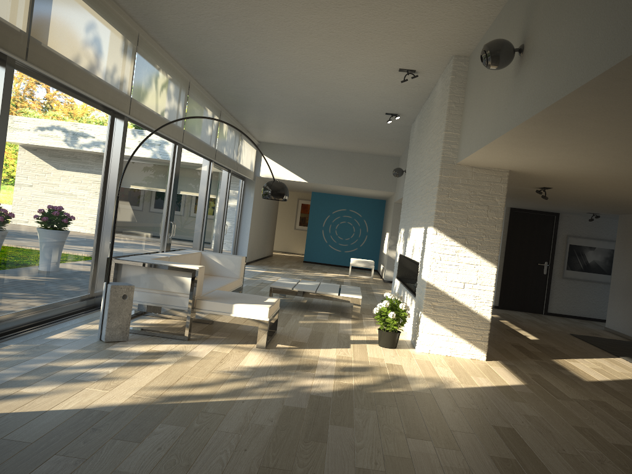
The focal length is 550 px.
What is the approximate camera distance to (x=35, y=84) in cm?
441

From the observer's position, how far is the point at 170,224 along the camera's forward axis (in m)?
7.71

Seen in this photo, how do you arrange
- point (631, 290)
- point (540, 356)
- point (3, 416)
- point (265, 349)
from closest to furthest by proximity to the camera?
point (3, 416)
point (265, 349)
point (540, 356)
point (631, 290)

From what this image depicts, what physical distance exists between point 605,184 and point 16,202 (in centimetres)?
559

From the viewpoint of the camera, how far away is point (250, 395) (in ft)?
11.8

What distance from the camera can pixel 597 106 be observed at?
2.88m

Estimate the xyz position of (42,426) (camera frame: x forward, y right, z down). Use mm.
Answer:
(2718, -1356, 978)

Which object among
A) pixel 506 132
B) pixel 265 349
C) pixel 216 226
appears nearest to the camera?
pixel 506 132

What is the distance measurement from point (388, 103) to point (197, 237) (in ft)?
12.8

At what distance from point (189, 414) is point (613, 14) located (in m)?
2.90

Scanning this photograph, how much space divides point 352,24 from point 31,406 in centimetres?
403

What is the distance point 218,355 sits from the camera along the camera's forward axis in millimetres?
4494

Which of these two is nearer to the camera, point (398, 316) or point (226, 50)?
point (398, 316)

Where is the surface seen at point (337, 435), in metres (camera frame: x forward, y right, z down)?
(3.07, 0.12, 1.15)

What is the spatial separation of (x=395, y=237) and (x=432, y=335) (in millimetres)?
7766

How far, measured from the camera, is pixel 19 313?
4.56 m

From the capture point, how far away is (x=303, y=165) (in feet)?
44.0

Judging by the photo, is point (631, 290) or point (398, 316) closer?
point (398, 316)

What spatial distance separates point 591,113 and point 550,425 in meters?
2.08

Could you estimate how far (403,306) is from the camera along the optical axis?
18.1 feet

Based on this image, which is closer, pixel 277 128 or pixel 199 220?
pixel 199 220

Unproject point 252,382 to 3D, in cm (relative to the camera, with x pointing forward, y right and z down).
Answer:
(386, -45, 108)

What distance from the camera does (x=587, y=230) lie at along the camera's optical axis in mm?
10359
